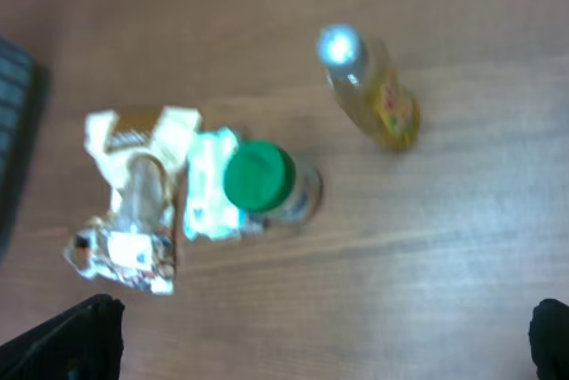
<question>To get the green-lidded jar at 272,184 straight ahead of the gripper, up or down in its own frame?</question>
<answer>For pointing at the green-lidded jar at 272,184, the required vertical shift in the gripper's frame is down.</answer>
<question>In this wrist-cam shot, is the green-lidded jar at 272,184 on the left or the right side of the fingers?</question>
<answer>Relative to my fingers, the green-lidded jar at 272,184 is on my left.</answer>
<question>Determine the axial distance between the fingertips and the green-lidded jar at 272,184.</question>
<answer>Ignoring sideways offset, the green-lidded jar at 272,184 is ahead of the fingertips along the gripper's pointing direction by 0.250 meters.</answer>
